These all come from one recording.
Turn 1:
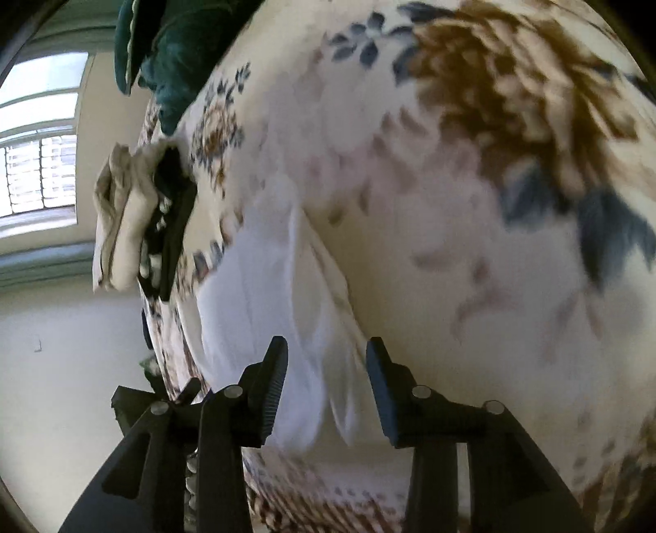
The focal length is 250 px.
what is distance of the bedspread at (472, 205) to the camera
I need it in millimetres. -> Approximately 113 mm.
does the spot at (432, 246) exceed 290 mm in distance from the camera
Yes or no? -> No.
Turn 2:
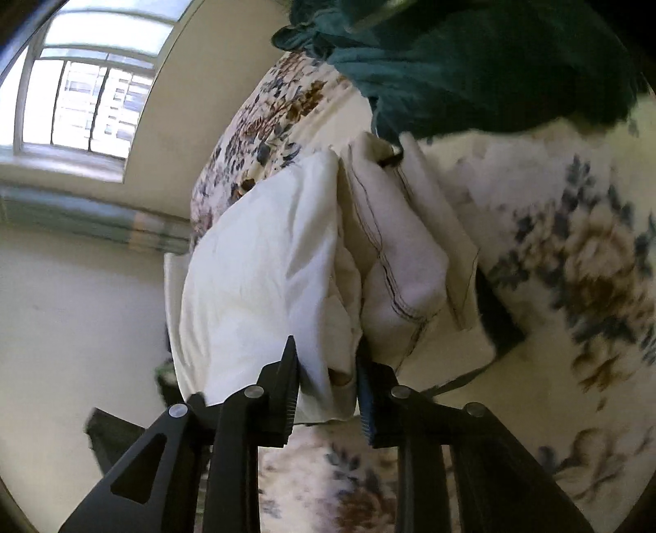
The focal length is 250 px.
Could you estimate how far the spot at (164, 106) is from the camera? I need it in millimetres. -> Approximately 847 mm.
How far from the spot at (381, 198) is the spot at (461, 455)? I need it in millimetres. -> Approximately 106 mm.
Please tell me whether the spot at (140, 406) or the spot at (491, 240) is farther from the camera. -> The spot at (140, 406).
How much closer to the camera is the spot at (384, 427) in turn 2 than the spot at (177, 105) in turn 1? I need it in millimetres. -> 330 mm.
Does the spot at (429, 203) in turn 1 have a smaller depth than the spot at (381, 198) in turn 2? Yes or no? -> No.
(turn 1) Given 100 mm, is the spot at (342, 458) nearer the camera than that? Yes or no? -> No.
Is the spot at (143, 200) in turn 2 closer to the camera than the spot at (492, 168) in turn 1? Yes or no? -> No.
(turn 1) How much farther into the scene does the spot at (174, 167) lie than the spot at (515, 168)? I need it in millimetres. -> Approximately 317 mm.
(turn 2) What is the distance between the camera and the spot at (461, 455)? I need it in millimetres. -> Approximately 48 mm.
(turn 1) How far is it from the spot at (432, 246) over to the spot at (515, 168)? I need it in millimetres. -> Approximately 68 mm.
